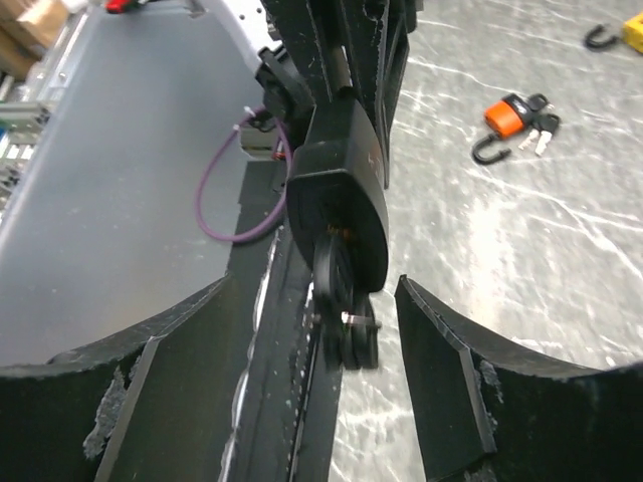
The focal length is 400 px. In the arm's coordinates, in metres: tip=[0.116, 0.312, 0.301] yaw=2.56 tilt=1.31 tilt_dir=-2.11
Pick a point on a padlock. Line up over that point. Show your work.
Padlock: pixel (509, 115)
Going straight down, the gripper lands at: (314, 287)
Error right in the image ≈ 0.177 m
Error up in the image ≈ 0.288 m
Image right, in the arm's axes = (cos(yaw), sin(yaw)) = (cos(2.56), sin(2.56)) = (-0.836, 0.549)
Image up, in the arm's axes = (-sin(yaw), cos(yaw)) = (-0.549, -0.836)
Move = error right · image right + error up · image up = 0.177 · (-0.836, 0.549) + 0.288 · (-0.549, -0.836) = (-0.306, -0.144) m
New position = tip + move = (0.116, 0.312) + (-0.306, -0.144) = (-0.190, 0.168) m
Length of the move = √((-0.306)² + (-0.144)²) = 0.338 m
Already lined up (within 0.02 m)? 0.338 ≥ 0.02, so no
